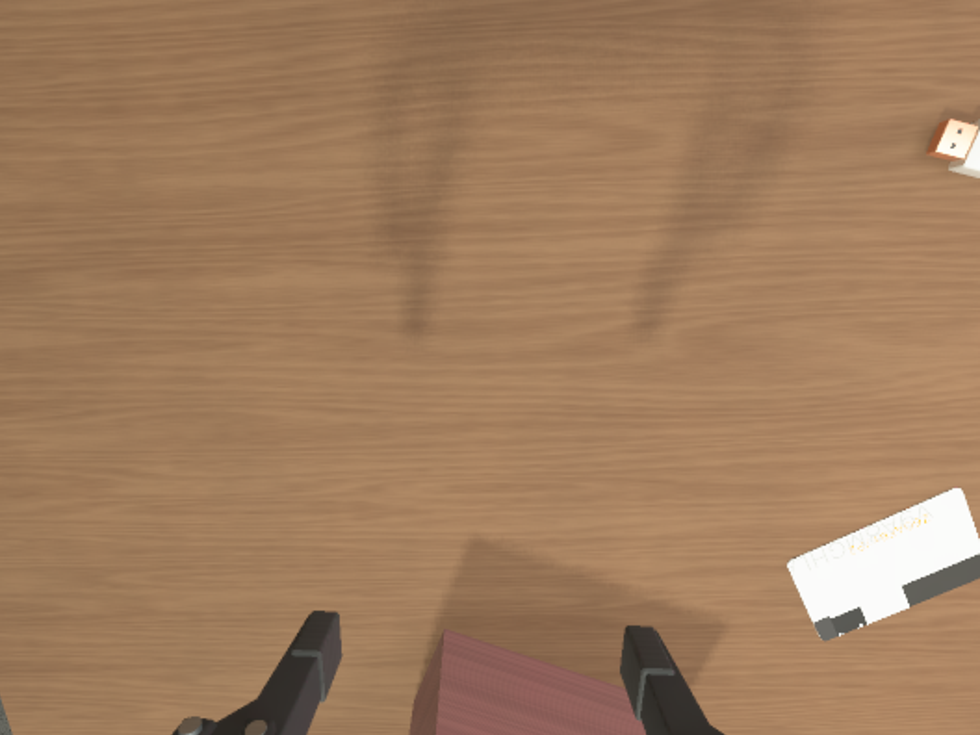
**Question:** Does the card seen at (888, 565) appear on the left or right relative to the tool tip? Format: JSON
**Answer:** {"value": "right"}

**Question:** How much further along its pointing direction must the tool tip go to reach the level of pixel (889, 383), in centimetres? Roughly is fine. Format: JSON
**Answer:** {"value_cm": 10}

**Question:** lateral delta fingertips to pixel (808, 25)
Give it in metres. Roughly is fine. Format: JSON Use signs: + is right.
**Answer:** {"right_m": 0.12}

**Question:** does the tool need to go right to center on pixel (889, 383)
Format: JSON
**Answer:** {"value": true}

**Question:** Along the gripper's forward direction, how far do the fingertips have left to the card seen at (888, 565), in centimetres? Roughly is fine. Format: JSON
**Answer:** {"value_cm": 10}

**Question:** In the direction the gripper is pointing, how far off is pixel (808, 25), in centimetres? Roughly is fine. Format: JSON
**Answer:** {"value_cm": 10}

